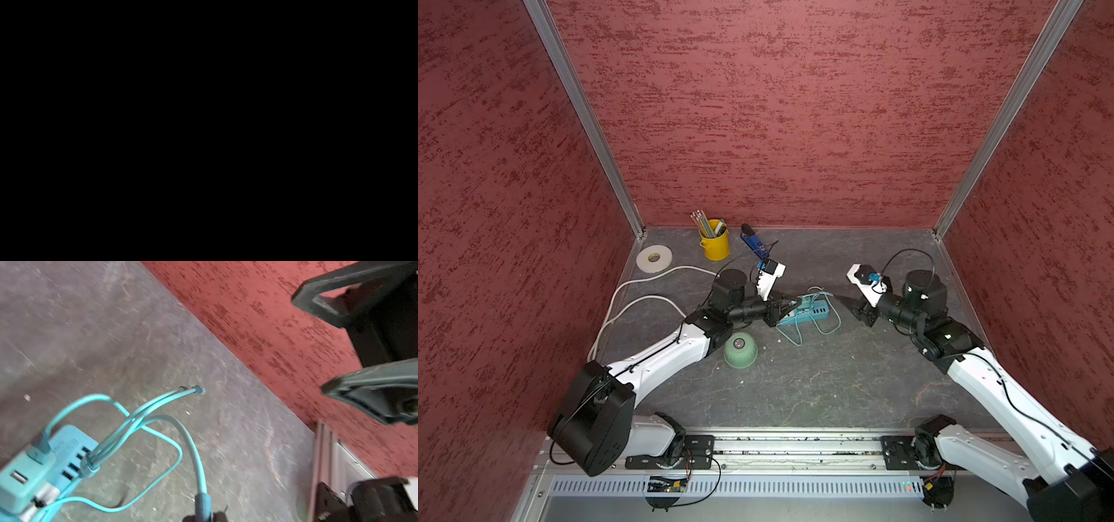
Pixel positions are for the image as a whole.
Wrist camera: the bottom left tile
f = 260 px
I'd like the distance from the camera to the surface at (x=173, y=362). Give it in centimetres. Looks like 50.5 centimetres.
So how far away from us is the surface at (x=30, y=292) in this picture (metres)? The surface at (x=30, y=292) sits about 0.399 metres away.
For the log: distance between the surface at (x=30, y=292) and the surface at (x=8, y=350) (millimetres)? ~126 millimetres
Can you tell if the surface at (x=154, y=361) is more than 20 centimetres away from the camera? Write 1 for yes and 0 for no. 1
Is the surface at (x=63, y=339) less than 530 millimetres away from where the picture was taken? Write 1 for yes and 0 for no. 1
